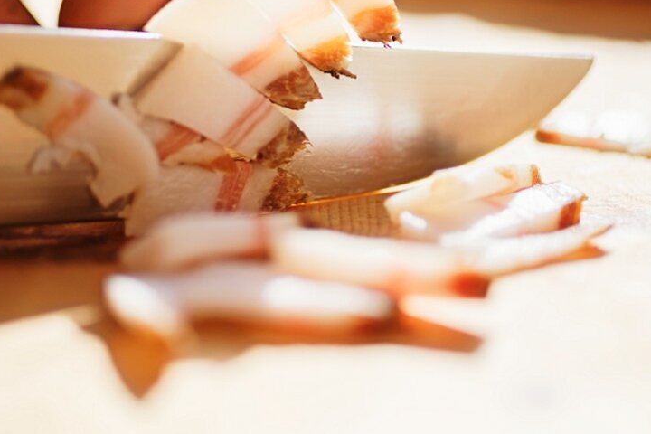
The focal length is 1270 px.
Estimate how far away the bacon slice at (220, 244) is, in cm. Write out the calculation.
Opposite edges: (119, 254), (302, 225)
Real size ≈ 3.3 cm
Size in the image = √((302 − 119)² + (254 − 225)²) = 185 px
Distance from the camera = focal length × real size ÷ size in the image = 1270 × 3.3 ÷ 185 = 22.7 cm
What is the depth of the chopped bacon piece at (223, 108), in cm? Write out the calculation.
Opposite edges: (157, 73), (262, 148)
Real size ≈ 2.6 cm
Size in the image = √((262 − 157)² + (148 − 73)²) = 129 px
Distance from the camera = focal length × real size ÷ size in the image = 1270 × 2.6 ÷ 129 = 25.6 cm
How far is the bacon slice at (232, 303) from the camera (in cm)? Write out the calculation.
Opposite edges: (107, 308), (391, 296)
Real size ≈ 4.9 cm
Size in the image = √((391 − 107)² + (308 − 296)²) = 284 px
Distance from the camera = focal length × real size ÷ size in the image = 1270 × 4.9 ÷ 284 = 21.9 cm
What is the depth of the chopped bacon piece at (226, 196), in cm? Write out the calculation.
Opposite edges: (123, 216), (301, 181)
Real size ≈ 3.7 cm
Size in the image = √((301 − 123)² + (216 − 181)²) = 181 px
Distance from the camera = focal length × real size ÷ size in the image = 1270 × 3.7 ÷ 181 = 26.0 cm
